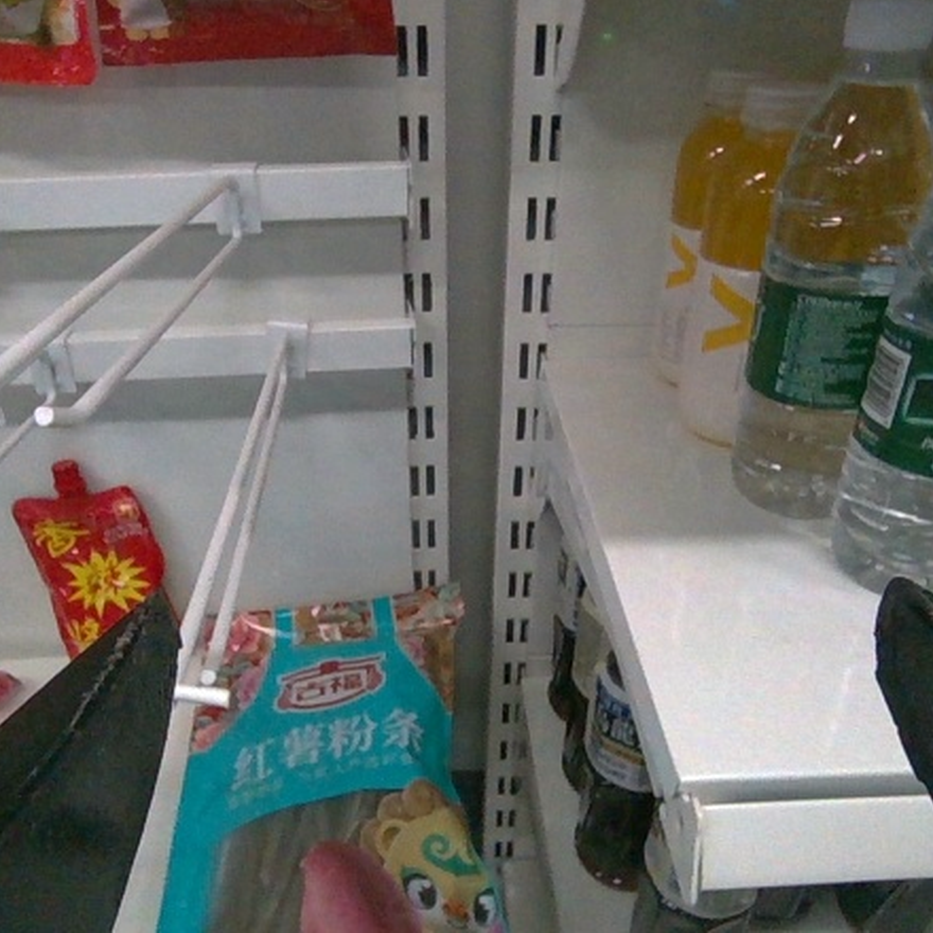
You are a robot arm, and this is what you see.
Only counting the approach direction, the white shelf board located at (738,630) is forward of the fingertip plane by 18.7 cm.
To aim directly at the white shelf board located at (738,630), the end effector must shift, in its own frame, down.
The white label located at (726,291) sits 37.6 cm from the gripper's fingertips.
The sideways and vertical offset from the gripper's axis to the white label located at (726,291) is 13.6 cm to the right and 8.4 cm down.
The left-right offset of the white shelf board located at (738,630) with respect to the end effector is 11.2 cm to the right.
